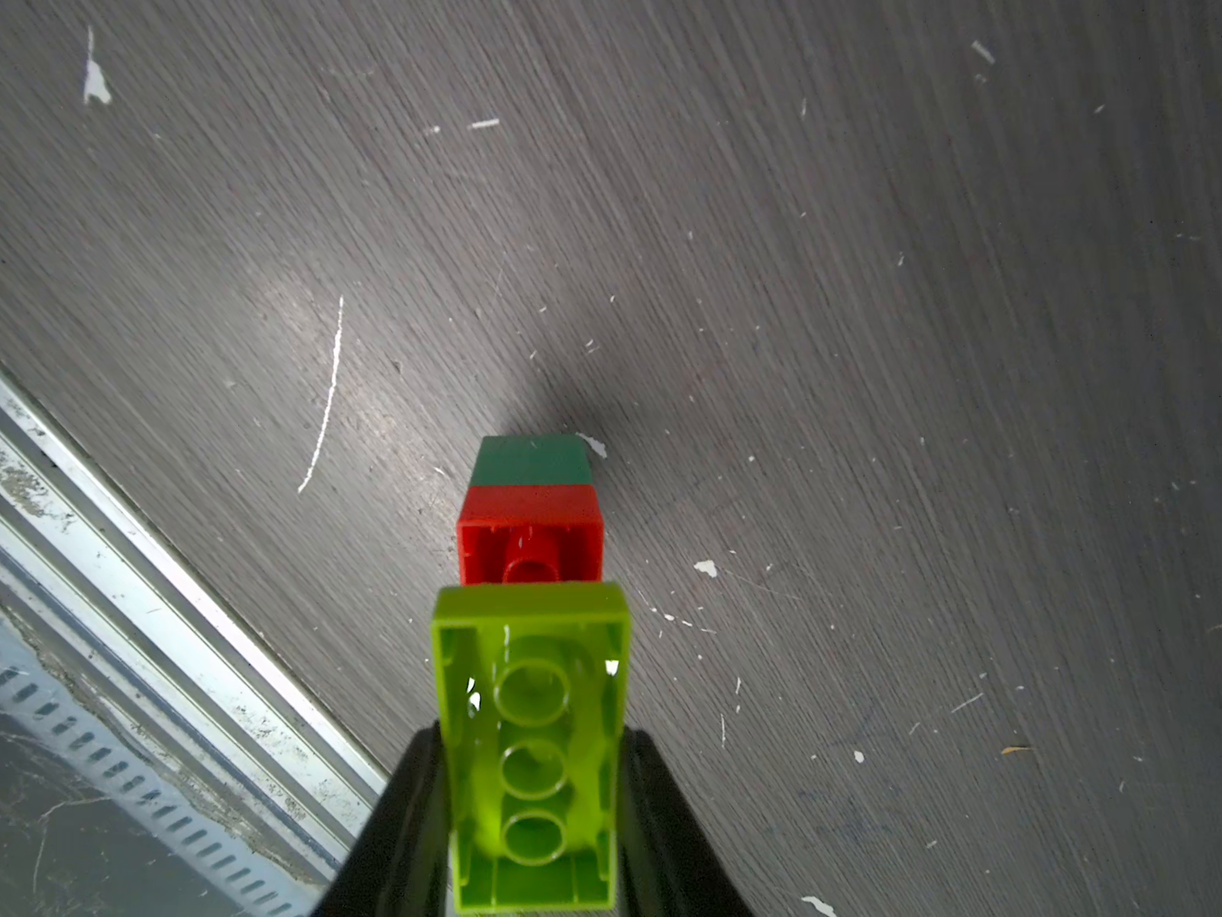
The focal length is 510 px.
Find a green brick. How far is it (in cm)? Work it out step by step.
Position in the image: (525, 641)
Opposite edges: (446, 749), (619, 744)
Size in pixels = √((619 - 446)² + (749 - 744)²) = 173 px
Real size ≈ 2.8 cm
Distance = focal length × real size / size in pixels = 510 × 2.8 / 173 = 8.3 cm
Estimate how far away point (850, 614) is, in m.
0.233
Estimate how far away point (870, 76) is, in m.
0.167
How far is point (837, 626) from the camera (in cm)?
23.5
